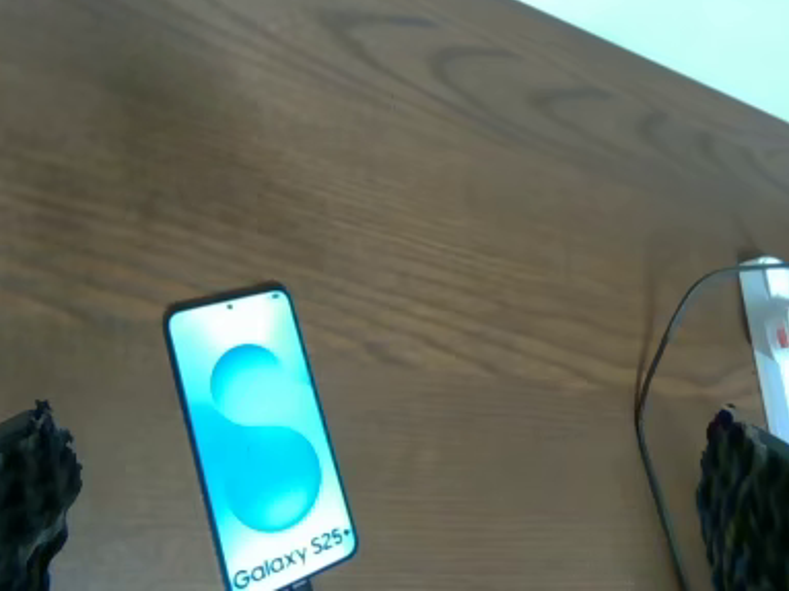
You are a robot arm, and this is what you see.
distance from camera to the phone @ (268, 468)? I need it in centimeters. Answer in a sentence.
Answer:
The distance between the lens and the phone @ (268, 468) is 36.6cm.
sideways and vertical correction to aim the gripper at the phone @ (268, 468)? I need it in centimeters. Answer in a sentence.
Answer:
The alignment correction needed for the phone @ (268, 468) in the gripper's frame is 6.8cm to the left and 21.0cm down.
